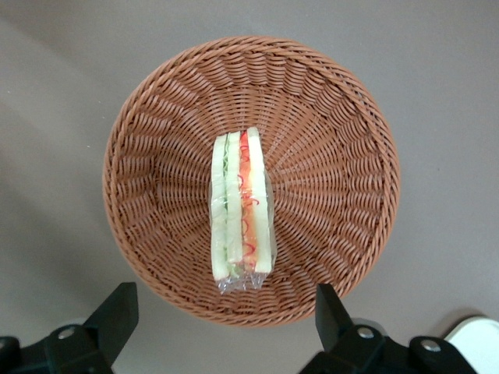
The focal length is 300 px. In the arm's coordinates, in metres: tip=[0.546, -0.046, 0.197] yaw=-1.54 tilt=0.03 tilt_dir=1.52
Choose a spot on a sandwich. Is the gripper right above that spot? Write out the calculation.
Sandwich: at (242, 209)
Going straight down, the gripper lands at: (238, 241)
Offset right in the image ≈ 0.002 m
Offset up in the image ≈ 0.021 m
Image right, in the arm's axes = (cos(yaw), sin(yaw)) = (cos(-1.54), sin(-1.54)) = (0.031, -1.000)
Image up, in the arm's axes = (-sin(yaw), cos(yaw)) = (1.000, 0.031)
Move = offset right * image right + offset up * image up = 0.002 * (0.031, -1.000) + 0.021 * (1.000, 0.031) = (0.021, -0.001) m
Target = tip + move = (0.546, -0.046) + (0.021, -0.001) = (0.567, -0.047) m
Distance to move = sqrt(0.021^2 + (-0.001)^2) = 0.021 m
Lined up (within 0.02 m)? 0.021 >= 0.02, so no
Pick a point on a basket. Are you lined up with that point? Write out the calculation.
Basket: at (343, 148)
Going straight down, the gripper lands at: (238, 241)
Offset right in the image ≈ 0.108 m
Offset up in the image ≈ 0.069 m
Image right, in the arm's axes = (cos(yaw), sin(yaw)) = (cos(-1.54), sin(-1.54)) = (0.031, -1.000)
Image up, in the arm's axes = (-sin(yaw), cos(yaw)) = (1.000, 0.031)
Move = offset right * image right + offset up * image up = 0.108 * (0.031, -1.000) + 0.069 * (1.000, 0.031) = (0.072, -0.106) m
Target = tip + move = (0.546, -0.046) + (0.072, -0.106) = (0.618, -0.152) m
Distance to move = sqrt(0.072^2 + (-0.106)^2) = 0.128 m
Lined up (within 0.02 m)? 0.128 >= 0.02, so no
